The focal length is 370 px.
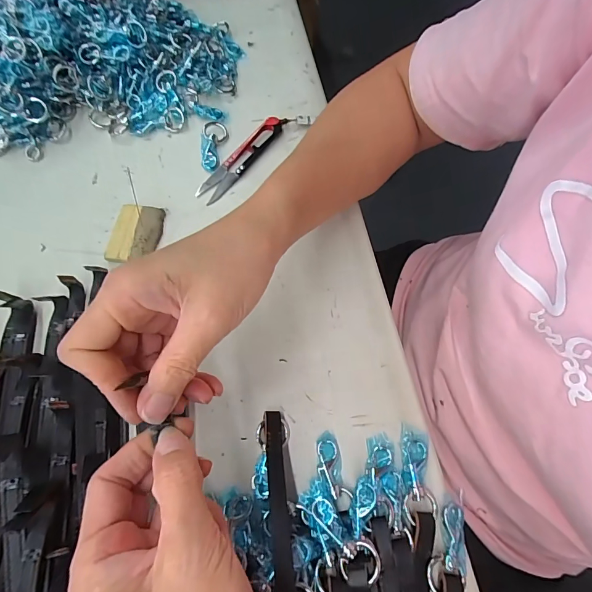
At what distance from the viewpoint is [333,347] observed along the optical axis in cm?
28.4

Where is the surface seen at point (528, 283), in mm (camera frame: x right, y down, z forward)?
(143, -8, 230)

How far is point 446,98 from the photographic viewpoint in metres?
0.270

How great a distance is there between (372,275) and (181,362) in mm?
173

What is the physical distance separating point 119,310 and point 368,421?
0.590 feet

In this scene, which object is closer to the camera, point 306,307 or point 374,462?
point 374,462

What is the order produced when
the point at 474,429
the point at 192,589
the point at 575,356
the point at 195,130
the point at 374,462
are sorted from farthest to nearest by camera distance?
the point at 195,130
the point at 474,429
the point at 374,462
the point at 575,356
the point at 192,589

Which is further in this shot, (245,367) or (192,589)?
(245,367)

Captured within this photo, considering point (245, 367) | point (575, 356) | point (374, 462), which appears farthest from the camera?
point (245, 367)

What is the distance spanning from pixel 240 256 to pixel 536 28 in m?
0.215

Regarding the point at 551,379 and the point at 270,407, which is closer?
the point at 551,379

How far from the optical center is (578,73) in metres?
0.203

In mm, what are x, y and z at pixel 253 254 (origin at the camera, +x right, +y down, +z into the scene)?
(-23, -23, 204)

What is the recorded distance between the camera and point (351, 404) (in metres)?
0.270

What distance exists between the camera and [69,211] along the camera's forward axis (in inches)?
13.33

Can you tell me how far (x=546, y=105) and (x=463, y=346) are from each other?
19.3 centimetres

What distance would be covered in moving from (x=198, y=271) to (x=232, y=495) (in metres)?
0.156

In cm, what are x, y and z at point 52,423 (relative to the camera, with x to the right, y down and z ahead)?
(-17.1, 9.0, 26.2)

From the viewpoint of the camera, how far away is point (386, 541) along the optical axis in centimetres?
22.8

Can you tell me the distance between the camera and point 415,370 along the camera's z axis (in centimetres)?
38.2

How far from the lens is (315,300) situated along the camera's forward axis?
0.299m

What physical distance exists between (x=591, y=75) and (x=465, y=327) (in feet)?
0.670

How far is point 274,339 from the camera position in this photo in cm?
28.8
